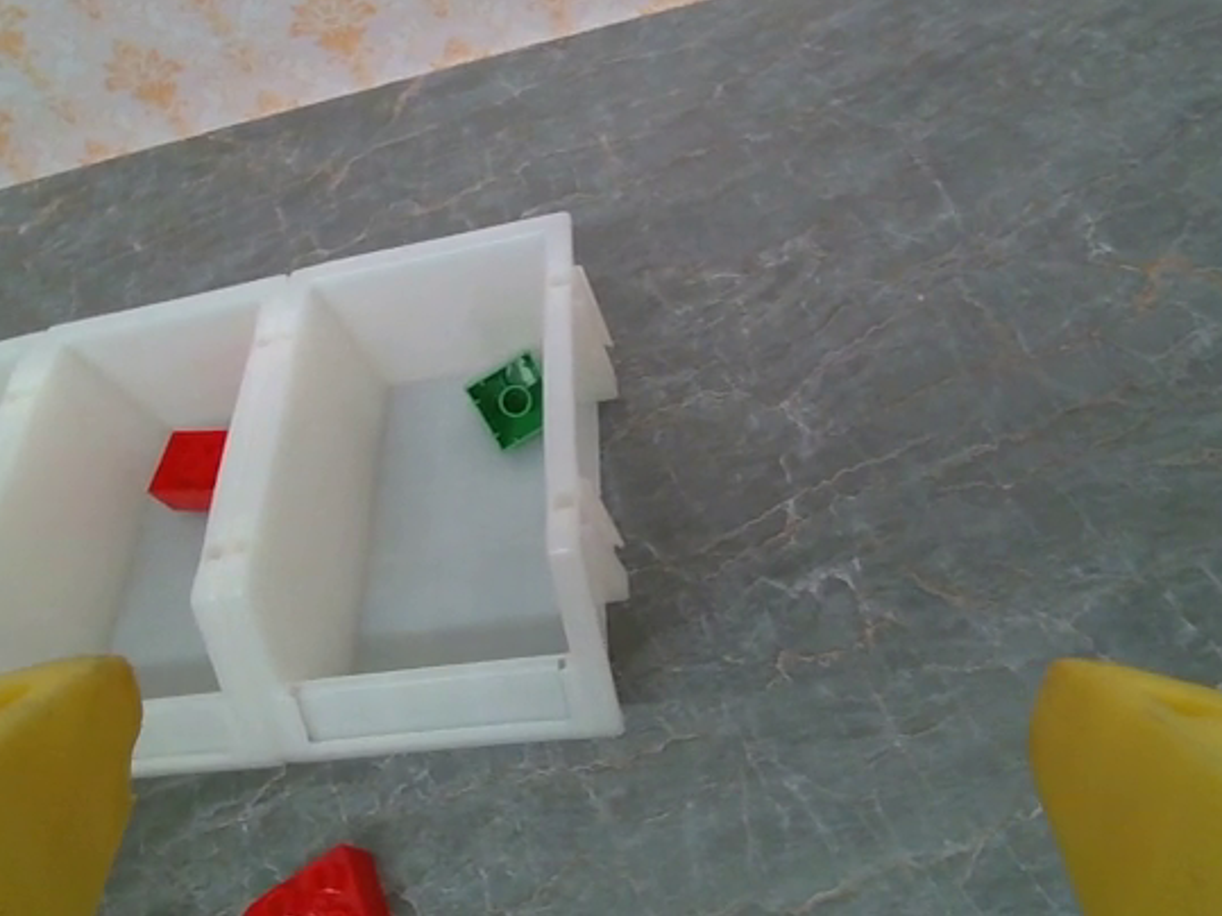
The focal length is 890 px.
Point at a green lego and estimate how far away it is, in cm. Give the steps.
Position in the image: (508, 397)
Edge pixels: (498, 369), (535, 434)
Span in pixels = √((535 − 498)² + (434 − 369)²) = 75 px
Actual span ≈ 3.1 cm
Distance = focal length × actual span ÷ span in pixels = 890 × 3.1 ÷ 75 = 36.8 cm
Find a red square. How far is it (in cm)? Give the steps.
Position in the image: (184, 477)
Edge pixels: (177, 509), (194, 432)
Span in pixels = √((194 − 177)² + (509 − 432)²) = 79 px
Actual span ≈ 3.5 cm
Distance = focal length × actual span ÷ span in pixels = 890 × 3.5 ÷ 79 = 39.4 cm
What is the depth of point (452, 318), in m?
0.370
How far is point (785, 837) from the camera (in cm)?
27.0
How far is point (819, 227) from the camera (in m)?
0.405
